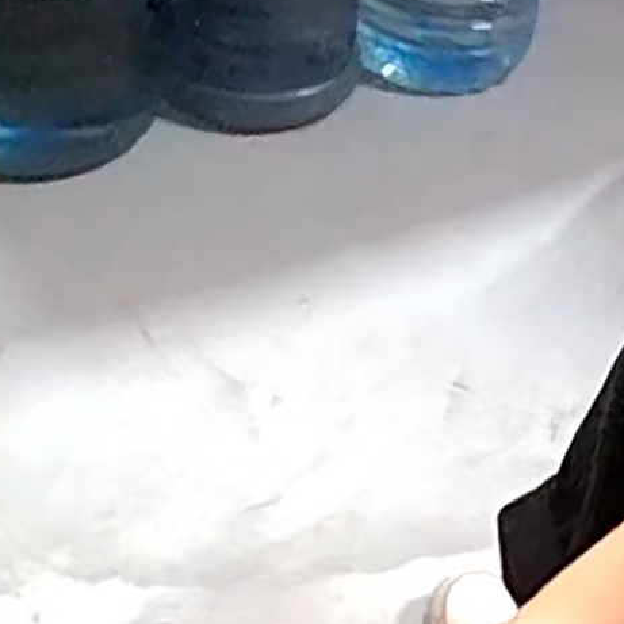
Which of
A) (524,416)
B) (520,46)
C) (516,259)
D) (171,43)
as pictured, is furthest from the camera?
(520,46)

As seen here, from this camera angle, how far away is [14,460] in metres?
0.837

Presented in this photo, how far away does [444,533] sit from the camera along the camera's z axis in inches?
31.24

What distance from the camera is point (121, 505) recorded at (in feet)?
2.648

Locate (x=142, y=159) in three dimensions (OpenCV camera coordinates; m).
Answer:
(-0.188, -0.171, 1.157)

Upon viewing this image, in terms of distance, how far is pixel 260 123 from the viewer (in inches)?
48.91

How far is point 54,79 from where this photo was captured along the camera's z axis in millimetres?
1115

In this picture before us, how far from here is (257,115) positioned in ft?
4.057

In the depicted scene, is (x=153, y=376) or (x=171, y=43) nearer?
(x=153, y=376)

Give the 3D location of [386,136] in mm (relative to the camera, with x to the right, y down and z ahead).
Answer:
(98, -231, 1340)

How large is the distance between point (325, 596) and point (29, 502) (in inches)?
9.16

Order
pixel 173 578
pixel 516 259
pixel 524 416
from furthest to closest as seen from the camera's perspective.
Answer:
pixel 516 259 > pixel 524 416 > pixel 173 578

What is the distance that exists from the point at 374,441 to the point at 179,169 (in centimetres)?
46.1

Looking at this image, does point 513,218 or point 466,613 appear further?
point 513,218

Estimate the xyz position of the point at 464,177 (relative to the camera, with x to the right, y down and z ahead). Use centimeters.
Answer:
(21.4, -18.7, 142.7)

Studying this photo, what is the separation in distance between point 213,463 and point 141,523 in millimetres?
83

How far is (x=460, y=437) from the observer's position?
87.9 cm

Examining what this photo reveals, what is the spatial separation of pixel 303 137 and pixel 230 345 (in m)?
0.404

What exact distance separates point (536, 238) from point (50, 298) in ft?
1.575

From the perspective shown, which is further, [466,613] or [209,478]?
[209,478]

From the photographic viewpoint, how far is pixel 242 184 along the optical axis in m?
1.231

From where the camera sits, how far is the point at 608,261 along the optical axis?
1041mm

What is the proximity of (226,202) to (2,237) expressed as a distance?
26.1 cm
